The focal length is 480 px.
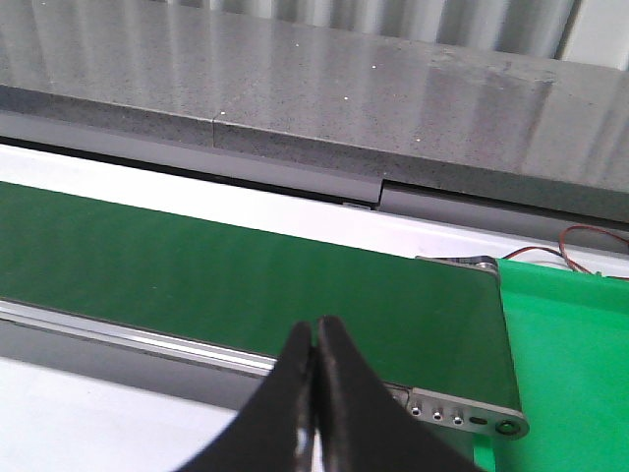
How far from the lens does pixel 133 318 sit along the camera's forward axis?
0.33m

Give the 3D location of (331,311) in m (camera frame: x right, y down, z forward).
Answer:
(0.010, 0.064, 0.360)

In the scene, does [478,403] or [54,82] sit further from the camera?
[54,82]

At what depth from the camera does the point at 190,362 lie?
0.32 metres

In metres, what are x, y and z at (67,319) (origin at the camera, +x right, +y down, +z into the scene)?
(-0.171, 0.063, 0.330)

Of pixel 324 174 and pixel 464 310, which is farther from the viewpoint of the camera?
pixel 324 174

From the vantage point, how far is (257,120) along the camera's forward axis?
58.4 cm

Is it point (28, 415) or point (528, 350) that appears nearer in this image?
point (28, 415)

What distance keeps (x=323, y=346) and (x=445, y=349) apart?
0.26m

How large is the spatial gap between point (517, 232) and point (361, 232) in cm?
19.0

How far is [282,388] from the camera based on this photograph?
0.269 feet

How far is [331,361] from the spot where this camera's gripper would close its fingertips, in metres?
0.03

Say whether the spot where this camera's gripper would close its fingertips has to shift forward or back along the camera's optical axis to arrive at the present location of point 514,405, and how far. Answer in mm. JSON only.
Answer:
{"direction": "forward", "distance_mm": 184}

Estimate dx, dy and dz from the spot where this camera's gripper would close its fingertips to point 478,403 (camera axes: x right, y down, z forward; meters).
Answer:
(0.099, 0.079, 0.184)

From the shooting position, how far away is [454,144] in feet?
1.91

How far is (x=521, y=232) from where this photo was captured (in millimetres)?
576

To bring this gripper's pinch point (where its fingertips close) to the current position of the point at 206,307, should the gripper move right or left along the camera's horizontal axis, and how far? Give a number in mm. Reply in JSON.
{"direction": "left", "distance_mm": 81}

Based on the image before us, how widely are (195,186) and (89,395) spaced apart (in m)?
0.31

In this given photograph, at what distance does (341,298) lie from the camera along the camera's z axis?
1.223 feet

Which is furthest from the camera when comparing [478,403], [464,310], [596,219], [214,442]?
[596,219]

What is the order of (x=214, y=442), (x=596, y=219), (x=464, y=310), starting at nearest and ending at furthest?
(x=214, y=442), (x=464, y=310), (x=596, y=219)

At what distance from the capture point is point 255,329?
0.34m

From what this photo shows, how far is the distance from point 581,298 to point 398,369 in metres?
0.25

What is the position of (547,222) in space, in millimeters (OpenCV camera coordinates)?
(266, -4, 562)

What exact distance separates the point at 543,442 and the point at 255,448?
13.85 inches

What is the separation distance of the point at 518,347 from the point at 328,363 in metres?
0.38

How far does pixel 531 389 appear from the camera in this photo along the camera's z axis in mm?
385
